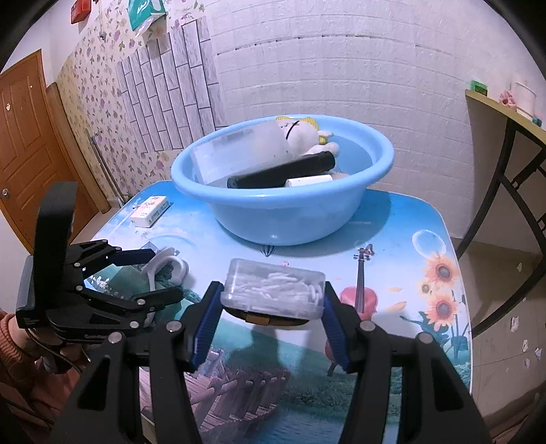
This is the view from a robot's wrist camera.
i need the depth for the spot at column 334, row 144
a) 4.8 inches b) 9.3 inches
b)
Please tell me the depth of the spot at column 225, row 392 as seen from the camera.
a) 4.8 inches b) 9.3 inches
a)
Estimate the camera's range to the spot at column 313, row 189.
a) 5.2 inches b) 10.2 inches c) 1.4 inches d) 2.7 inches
a)
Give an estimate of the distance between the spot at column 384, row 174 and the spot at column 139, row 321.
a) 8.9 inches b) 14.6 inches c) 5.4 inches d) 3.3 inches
a)
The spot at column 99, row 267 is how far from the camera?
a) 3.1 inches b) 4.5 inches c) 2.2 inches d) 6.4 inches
d)
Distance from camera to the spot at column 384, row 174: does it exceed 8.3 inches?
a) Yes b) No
b)
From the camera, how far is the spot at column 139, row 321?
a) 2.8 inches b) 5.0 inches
b)
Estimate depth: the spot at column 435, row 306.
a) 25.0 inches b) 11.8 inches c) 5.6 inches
c)
